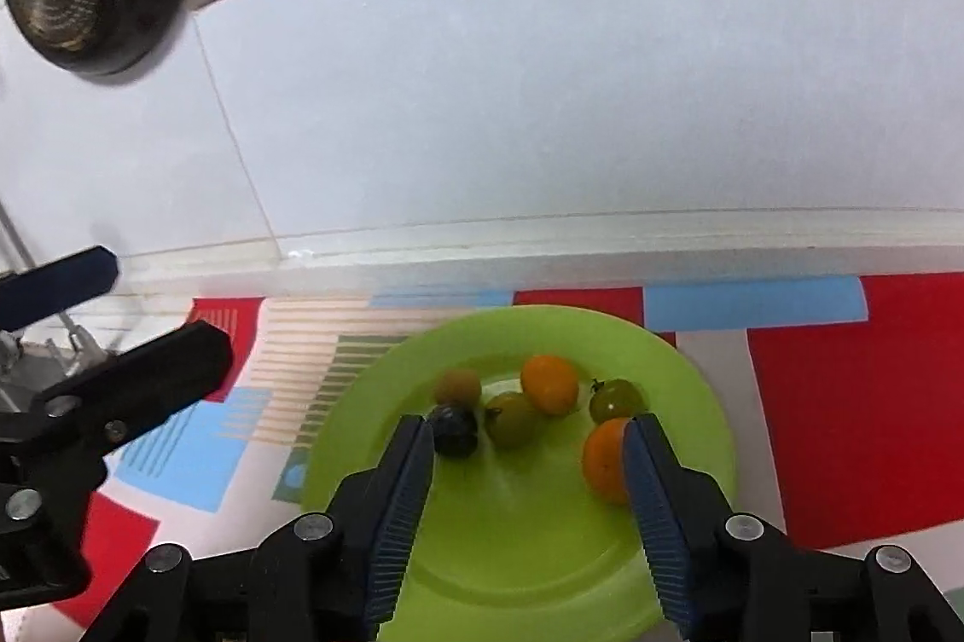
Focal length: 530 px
Operator: Is the width of the brownish-green fruit at [512, 421] too great for fingers that open to 6 centimeters?
A. No
B. Yes
Robot: A
Operator: As the camera sees it, how much left or right, up or down, and forward or back does the brownish-green fruit at [512, 421] need to travel to get to the green plate at [526, 575]?
A. 0.7 centimeters right, 6.2 centimeters down, 4.6 centimeters back
B. 0.7 centimeters right, 6.2 centimeters up, 4.6 centimeters back
Robot: A
